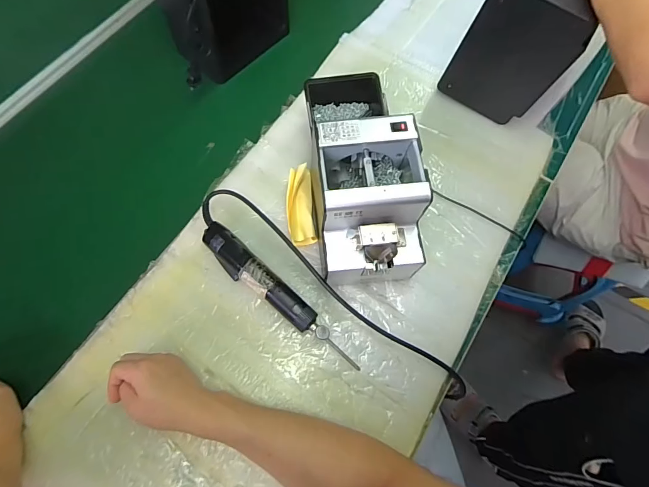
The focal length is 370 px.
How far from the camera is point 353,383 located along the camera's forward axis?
479mm

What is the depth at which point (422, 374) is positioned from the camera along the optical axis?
1.612 feet

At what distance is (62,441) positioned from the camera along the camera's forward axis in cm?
43.2

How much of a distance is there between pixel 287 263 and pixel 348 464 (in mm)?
265

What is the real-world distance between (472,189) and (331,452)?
0.431m

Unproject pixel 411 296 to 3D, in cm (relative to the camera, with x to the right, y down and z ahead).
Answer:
(12.1, 7.5, 52.9)

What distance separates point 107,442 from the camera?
17.22 inches

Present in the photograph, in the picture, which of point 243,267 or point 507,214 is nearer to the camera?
point 243,267

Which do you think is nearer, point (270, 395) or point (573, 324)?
point (270, 395)

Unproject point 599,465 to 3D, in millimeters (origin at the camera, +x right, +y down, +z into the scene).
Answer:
(350, 285, 501)

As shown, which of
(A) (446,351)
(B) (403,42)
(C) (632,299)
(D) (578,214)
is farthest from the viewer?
(C) (632,299)

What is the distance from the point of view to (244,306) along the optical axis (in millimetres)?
504

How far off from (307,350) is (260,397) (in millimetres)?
83

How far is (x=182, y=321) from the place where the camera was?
1.624 feet

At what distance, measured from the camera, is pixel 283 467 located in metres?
0.392

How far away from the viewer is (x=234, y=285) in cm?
51.0

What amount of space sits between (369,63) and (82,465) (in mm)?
757

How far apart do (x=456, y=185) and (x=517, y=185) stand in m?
0.095

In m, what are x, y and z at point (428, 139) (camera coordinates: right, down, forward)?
(0.170, -0.172, 0.624)

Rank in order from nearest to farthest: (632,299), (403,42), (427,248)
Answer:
(427,248), (403,42), (632,299)

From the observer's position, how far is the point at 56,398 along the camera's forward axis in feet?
1.473

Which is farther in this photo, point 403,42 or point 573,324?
point 573,324

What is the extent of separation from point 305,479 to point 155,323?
0.902ft
